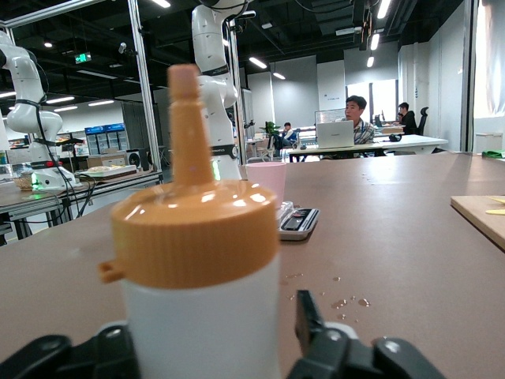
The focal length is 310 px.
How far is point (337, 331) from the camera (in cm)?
11.1
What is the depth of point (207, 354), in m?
0.086
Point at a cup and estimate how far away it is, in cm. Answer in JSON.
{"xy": [269, 174], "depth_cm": 54.4}
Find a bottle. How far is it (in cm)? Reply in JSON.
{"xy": [195, 264], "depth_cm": 7.9}
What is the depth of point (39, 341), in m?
0.104
